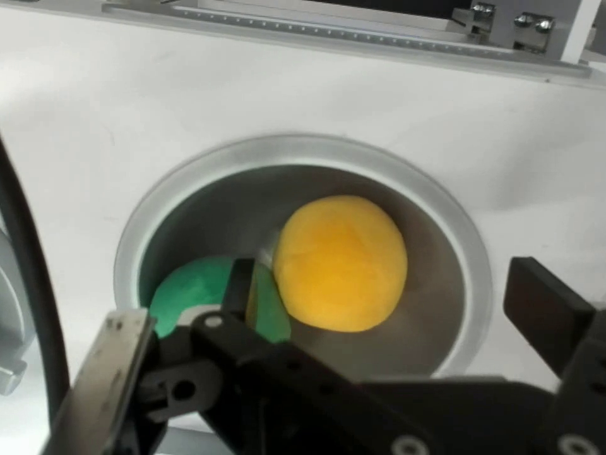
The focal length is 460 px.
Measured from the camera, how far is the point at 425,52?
0.550 ft

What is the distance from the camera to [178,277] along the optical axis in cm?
20.2

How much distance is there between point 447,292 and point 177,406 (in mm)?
129

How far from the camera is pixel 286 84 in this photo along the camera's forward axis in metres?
0.159

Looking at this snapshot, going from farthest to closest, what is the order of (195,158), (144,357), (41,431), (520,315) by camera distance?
(41,431) > (195,158) > (520,315) > (144,357)

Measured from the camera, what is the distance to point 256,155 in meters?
0.170

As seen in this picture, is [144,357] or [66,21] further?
[66,21]

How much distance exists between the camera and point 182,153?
0.176 meters

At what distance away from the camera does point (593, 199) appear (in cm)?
17.2

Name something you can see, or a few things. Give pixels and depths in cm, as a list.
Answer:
- round sink (302, 148): 16.8 cm
- yellow plushie (343, 263): 19.0 cm
- green rounded toy (185, 287): 19.7 cm

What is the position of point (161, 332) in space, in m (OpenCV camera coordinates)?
(-0.060, 0.044, 0.196)

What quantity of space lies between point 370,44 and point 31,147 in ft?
0.443

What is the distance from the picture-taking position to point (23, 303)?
0.203 meters

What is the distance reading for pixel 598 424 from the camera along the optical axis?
7.3cm

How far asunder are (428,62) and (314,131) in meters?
0.045

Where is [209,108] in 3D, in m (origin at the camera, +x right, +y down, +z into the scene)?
(-0.033, -0.043, 0.166)

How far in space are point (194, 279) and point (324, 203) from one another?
6.4 centimetres

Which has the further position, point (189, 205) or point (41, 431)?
point (41, 431)
